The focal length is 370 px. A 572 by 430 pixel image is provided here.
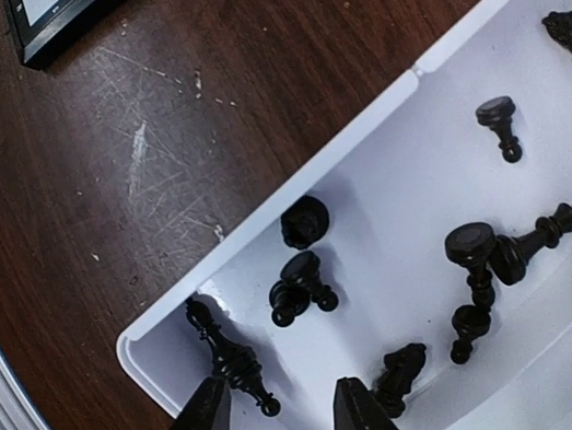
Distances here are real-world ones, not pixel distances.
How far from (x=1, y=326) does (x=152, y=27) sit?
19.7cm

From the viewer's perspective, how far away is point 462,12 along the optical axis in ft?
0.398

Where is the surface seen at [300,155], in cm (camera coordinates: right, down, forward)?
(0.5, -2.2, 13.9)

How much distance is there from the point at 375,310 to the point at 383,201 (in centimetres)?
4.3

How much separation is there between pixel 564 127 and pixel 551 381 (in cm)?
11.7

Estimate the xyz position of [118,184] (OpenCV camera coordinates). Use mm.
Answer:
(-73, -13, 150)

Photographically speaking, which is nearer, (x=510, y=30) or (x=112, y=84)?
(x=510, y=30)

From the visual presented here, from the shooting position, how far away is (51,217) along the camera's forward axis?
0.519 feet

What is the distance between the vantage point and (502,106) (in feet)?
0.362

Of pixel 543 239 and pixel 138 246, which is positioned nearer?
pixel 543 239

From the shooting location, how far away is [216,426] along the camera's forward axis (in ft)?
0.268

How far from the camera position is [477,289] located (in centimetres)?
12.5

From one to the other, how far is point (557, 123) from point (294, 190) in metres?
0.113

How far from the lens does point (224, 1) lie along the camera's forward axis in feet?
0.435

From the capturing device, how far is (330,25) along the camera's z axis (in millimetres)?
129

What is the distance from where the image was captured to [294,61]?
13.3cm

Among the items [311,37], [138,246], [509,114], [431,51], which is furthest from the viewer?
[138,246]

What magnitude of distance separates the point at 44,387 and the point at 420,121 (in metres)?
0.250

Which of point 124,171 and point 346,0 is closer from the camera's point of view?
point 346,0

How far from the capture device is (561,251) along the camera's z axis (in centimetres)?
12.6

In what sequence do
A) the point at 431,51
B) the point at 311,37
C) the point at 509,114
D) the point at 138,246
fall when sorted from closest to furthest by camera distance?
the point at 431,51
the point at 509,114
the point at 311,37
the point at 138,246

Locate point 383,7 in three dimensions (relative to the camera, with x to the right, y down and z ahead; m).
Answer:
(0.038, -0.080, 0.125)

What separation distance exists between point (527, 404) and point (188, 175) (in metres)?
0.191
